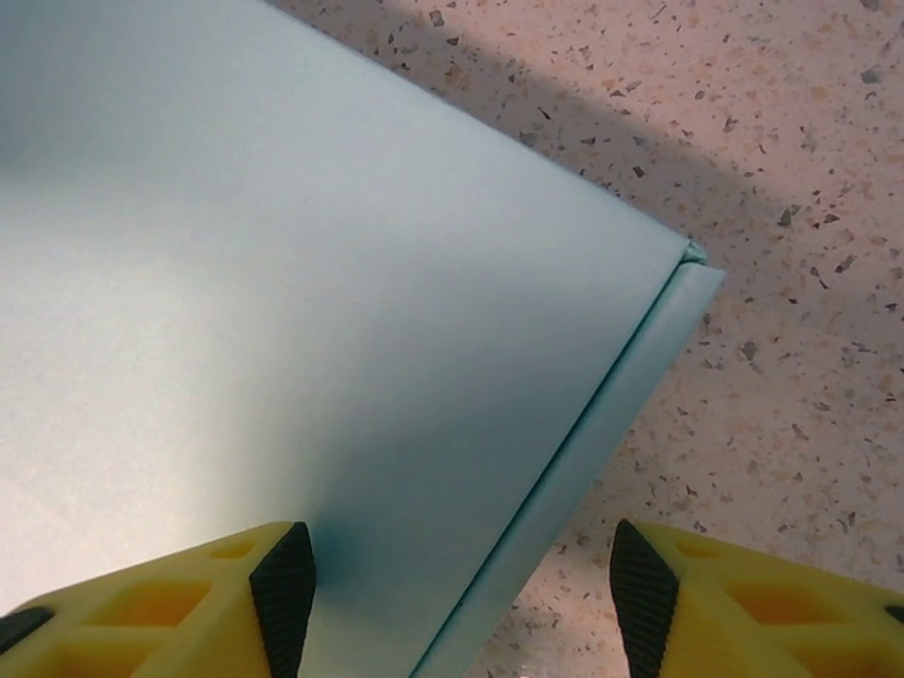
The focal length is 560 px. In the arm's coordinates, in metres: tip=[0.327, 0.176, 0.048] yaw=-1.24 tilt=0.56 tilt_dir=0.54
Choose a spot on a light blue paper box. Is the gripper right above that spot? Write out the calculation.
Light blue paper box: pixel (300, 295)
Going straight down, the gripper lands at: (462, 550)
Offset right in the picture ≈ -0.027 m
Offset up in the picture ≈ 0.043 m
Picture right, in the arm's axes = (cos(yaw), sin(yaw)) = (cos(-1.24), sin(-1.24)) = (0.325, -0.946)
Picture up, in the arm's axes = (-sin(yaw), cos(yaw)) = (0.946, 0.325)
Move = offset right * picture right + offset up * picture up = -0.027 * (0.325, -0.946) + 0.043 * (0.946, 0.325) = (0.032, 0.040) m
Target = tip + move = (0.327, 0.176) + (0.032, 0.040) = (0.359, 0.216) m
Distance to move = sqrt(0.032^2 + 0.040^2) = 0.051 m
Lined up (within 0.02 m)? 0.051 >= 0.02, so no
